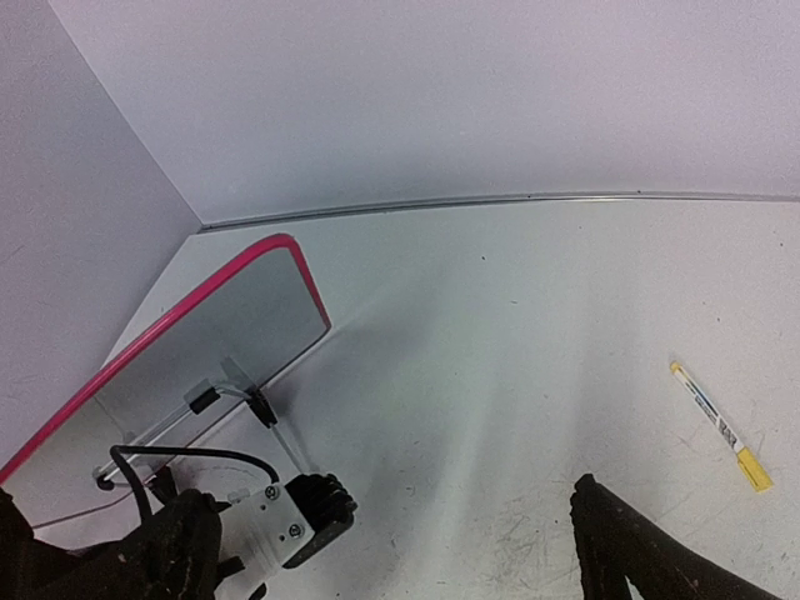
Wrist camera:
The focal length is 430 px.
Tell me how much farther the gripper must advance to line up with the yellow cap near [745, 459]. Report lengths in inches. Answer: 4.0 inches
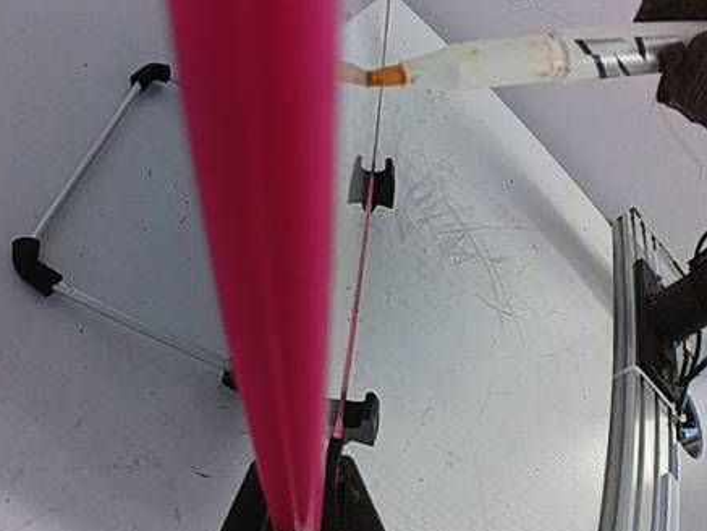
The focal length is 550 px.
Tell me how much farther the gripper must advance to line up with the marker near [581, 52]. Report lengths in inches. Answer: 1.3 inches
